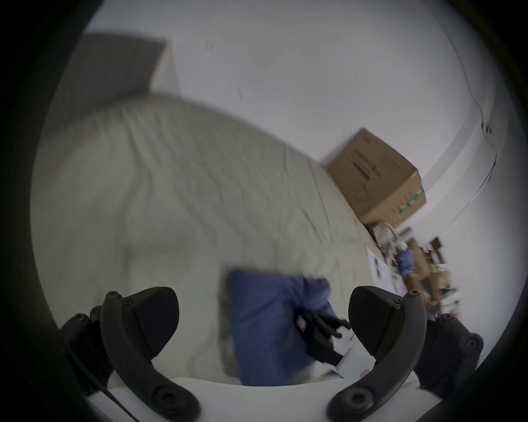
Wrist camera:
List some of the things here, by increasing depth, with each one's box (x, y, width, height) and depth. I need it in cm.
1. white paper sheet: [367, 248, 40, 48], 58.2 cm
2. cardboard box: [329, 129, 97, 98], 78.7 cm

